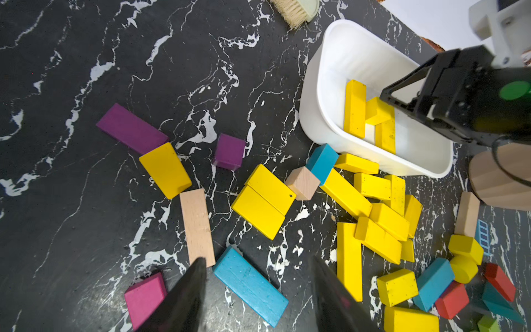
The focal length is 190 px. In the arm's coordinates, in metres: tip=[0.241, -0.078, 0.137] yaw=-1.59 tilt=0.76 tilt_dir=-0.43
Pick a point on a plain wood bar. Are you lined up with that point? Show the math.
Plain wood bar: pixel (196, 227)
Where the gripper would land if it went straight down: (219, 233)
Gap right in the picture: about -0.026 m
Gap up in the picture: about 0.008 m
Picture right, in the arm's axes = (cos(yaw), sin(yaw)) = (cos(-1.59), sin(-1.59)) = (-0.019, -1.000)
Picture up, in the arm's axes = (-sin(yaw), cos(yaw)) = (1.000, -0.019)
Move = gap right * picture right + gap up * picture up = -0.026 * (-0.019, -1.000) + 0.008 * (1.000, -0.019) = (0.008, 0.026) m
Target = tip + move = (0.241, -0.078) + (0.008, 0.026) = (0.249, -0.052) m
Distance to move = sqrt(0.008^2 + 0.026^2) = 0.027 m
Lined up (within 0.02 m)? 0.027 >= 0.02, so no
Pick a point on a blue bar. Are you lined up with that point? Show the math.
Blue bar: pixel (250, 285)
Where the gripper would land if it went straight down: (219, 233)
Gap right in the picture: about 0.033 m
Gap up in the picture: about -0.049 m
Picture right, in the arm's axes = (cos(yaw), sin(yaw)) = (cos(-1.59), sin(-1.59)) = (-0.019, -1.000)
Picture up, in the arm's axes = (-sin(yaw), cos(yaw)) = (1.000, -0.019)
Move = gap right * picture right + gap up * picture up = 0.033 * (-0.019, -1.000) + (-0.049) * (1.000, -0.019) = (-0.050, -0.032) m
Target = tip + move = (0.241, -0.078) + (-0.050, -0.032) = (0.191, -0.110) m
Distance to move = sqrt((-0.050)^2 + (-0.032)^2) = 0.059 m
Lined up (within 0.02 m)? 0.059 >= 0.02, so no
